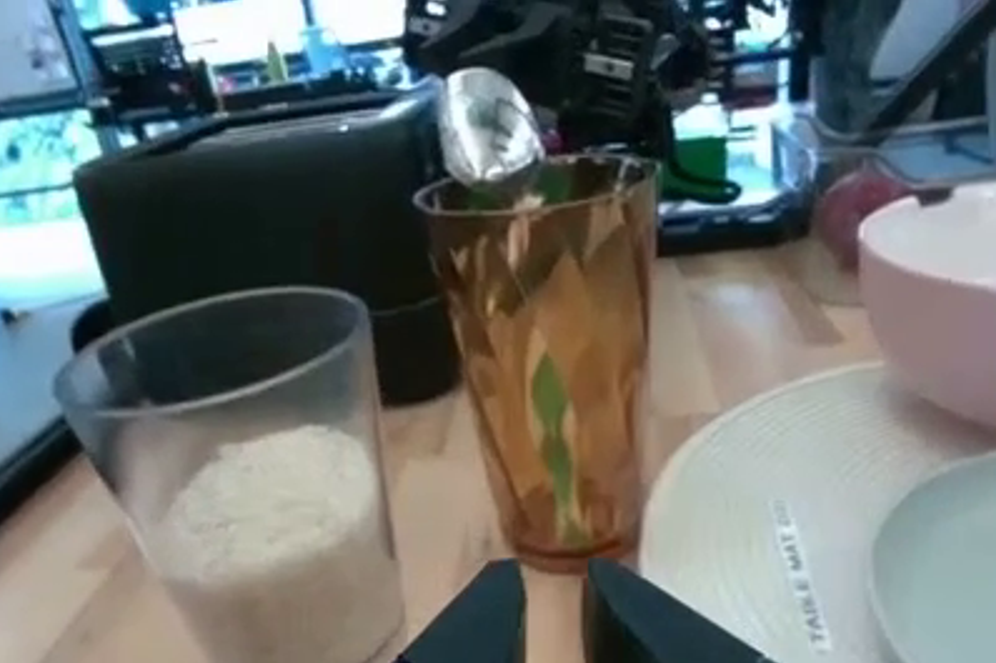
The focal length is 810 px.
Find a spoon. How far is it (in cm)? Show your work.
Location: (486, 128)
Edge pixels: (439, 131), (539, 131)
Size in the image = 539 - 439 = 100 px
Physical size ≈ 4.1 cm
Depth = focal length · physical size / size in the image = 810 · 4.1 / 100 = 33.2 cm
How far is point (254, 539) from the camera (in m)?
0.215
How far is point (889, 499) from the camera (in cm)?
35.9
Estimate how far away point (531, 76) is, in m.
0.500
